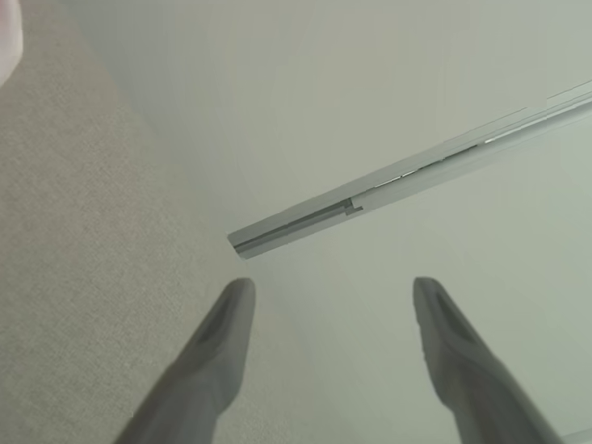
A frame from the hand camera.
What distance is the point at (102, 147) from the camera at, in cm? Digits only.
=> 30
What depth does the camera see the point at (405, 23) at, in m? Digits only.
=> 0.60
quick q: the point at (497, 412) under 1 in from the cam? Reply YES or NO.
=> NO.
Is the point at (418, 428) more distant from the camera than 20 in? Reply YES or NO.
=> YES.
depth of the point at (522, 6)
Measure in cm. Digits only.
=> 58
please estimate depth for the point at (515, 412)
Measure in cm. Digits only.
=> 6
